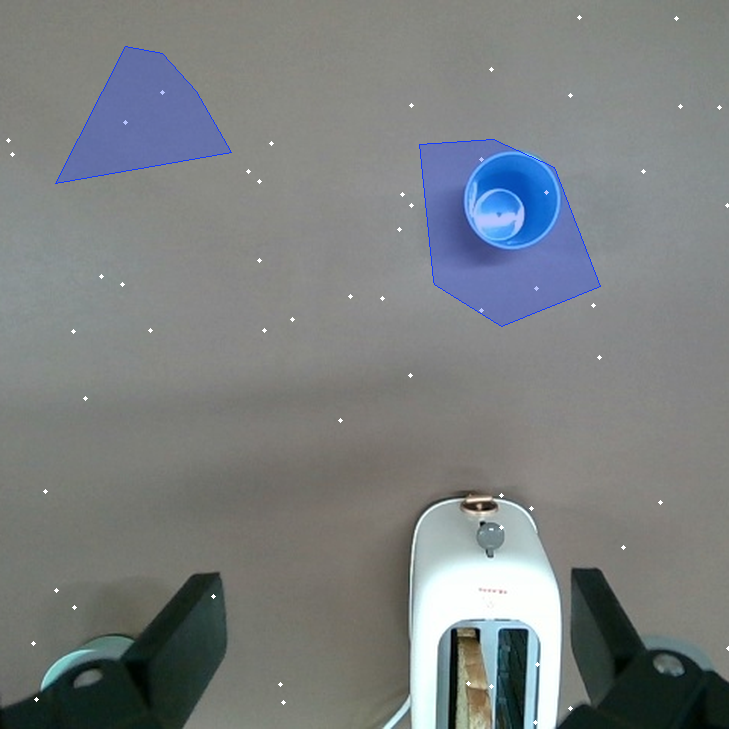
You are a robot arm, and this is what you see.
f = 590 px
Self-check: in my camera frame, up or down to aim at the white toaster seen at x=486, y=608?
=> down
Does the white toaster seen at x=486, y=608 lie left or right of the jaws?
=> right
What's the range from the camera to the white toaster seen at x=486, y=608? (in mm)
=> 511 millimeters
